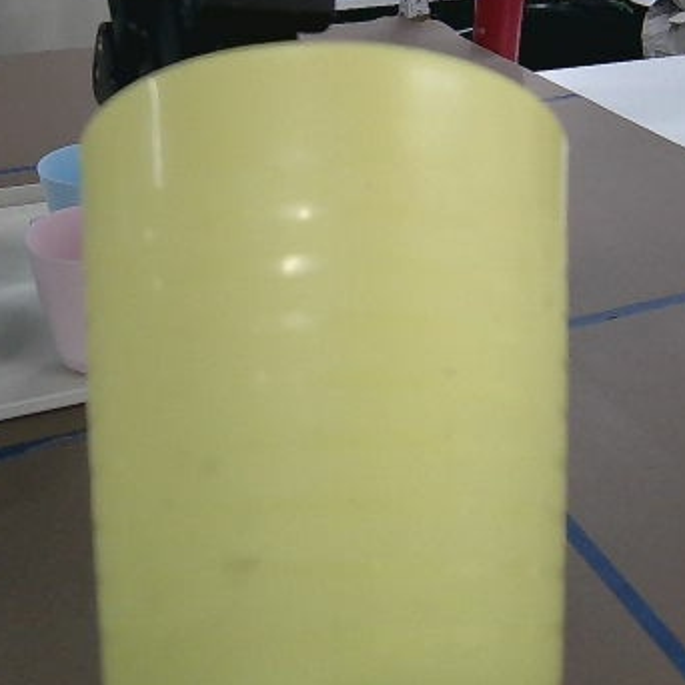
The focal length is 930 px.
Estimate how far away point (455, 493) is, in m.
0.128
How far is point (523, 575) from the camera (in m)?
0.134
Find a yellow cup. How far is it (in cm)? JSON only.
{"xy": [325, 221], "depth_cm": 12.6}
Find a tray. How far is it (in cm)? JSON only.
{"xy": [23, 381], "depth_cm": 54.4}
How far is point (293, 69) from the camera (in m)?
0.129
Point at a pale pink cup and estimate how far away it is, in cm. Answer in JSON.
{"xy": [55, 237], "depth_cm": 54.8}
